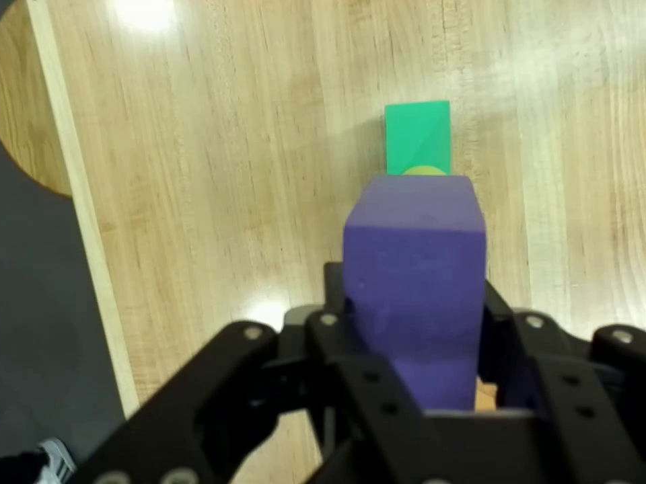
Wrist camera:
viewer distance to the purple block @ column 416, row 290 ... 0.136 meters
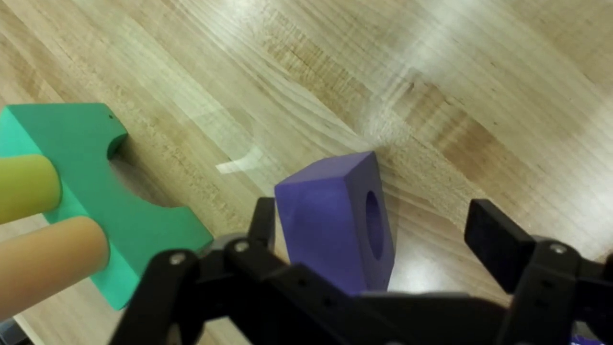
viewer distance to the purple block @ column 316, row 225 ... 0.163 meters
